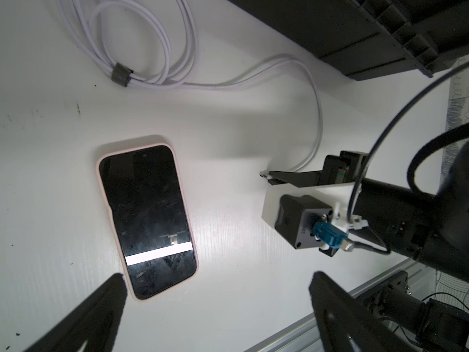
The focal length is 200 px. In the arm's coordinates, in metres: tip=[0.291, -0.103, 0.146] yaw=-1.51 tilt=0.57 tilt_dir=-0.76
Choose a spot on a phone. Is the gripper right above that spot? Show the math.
Phone: pixel (147, 219)
Spot straight below the gripper: (168, 211)
Error right in the image ≈ -0.020 m
Error up in the image ≈ -0.006 m
Image right, in the arm's axes = (cos(yaw), sin(yaw)) = (cos(-1.51), sin(-1.51)) = (0.061, -0.998)
Image up, in the arm's axes = (-sin(yaw), cos(yaw)) = (0.998, 0.061)
Move = error right × image right + error up × image up = -0.020 × (0.061, -0.998) + (-0.006) × (0.998, 0.061) = (-0.007, 0.020) m
Target = tip + move = (0.291, -0.103) + (-0.007, 0.020) = (0.284, -0.083) m
Distance to move = √((-0.007)² + 0.020²) = 0.021 m
Lined up (within 0.02 m)? 0.021 ≥ 0.02, so no
